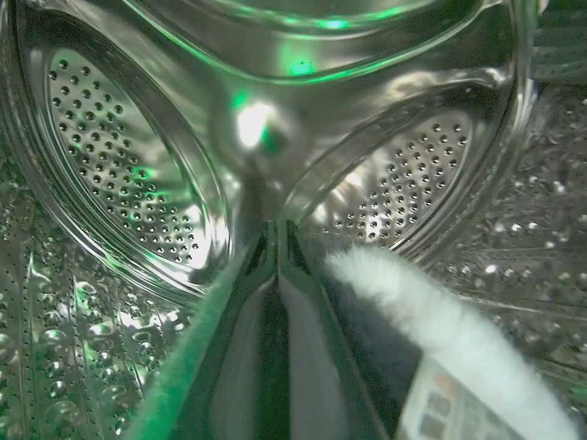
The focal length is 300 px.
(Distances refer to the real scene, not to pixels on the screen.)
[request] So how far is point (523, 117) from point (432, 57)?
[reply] 9.7 cm
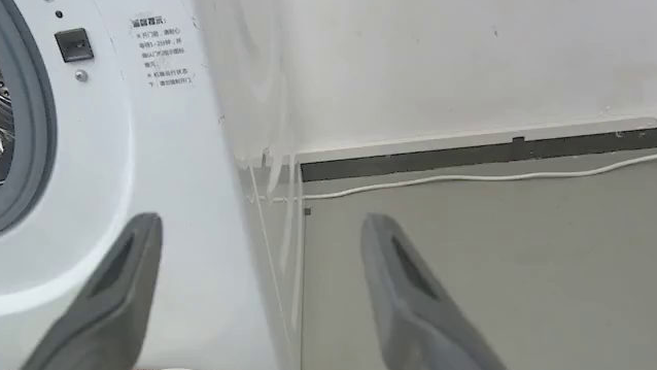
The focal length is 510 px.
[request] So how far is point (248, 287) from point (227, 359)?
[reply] 10.7 cm
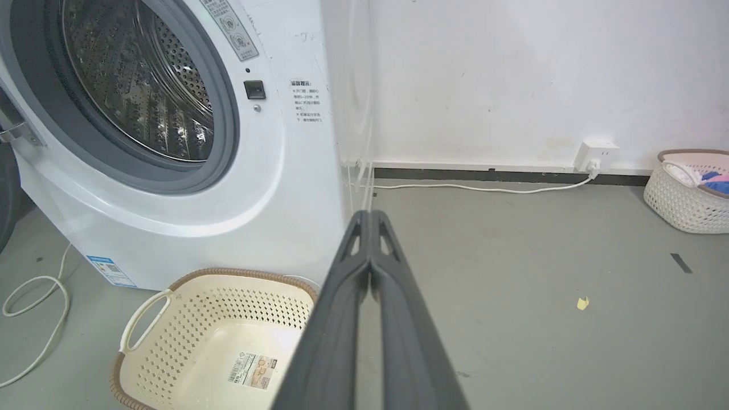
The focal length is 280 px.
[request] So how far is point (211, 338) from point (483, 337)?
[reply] 56.3 cm
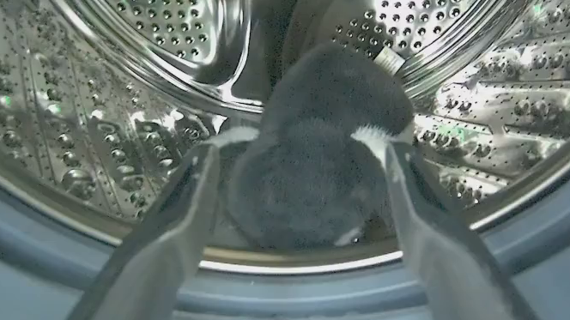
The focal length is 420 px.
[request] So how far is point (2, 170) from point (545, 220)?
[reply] 25.8 cm
